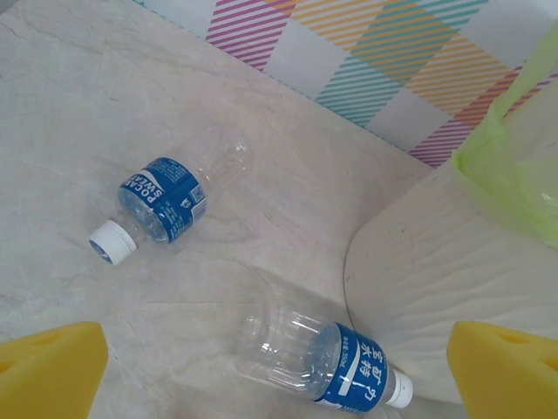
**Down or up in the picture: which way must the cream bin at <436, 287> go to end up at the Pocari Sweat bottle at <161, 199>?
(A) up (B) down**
A

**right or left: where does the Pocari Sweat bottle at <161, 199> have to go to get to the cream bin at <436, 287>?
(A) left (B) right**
B

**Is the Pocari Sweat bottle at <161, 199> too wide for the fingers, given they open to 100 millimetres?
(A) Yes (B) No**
B

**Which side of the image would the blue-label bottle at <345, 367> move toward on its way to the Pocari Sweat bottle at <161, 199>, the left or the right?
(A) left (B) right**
A

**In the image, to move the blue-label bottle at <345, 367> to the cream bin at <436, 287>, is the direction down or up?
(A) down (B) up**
B

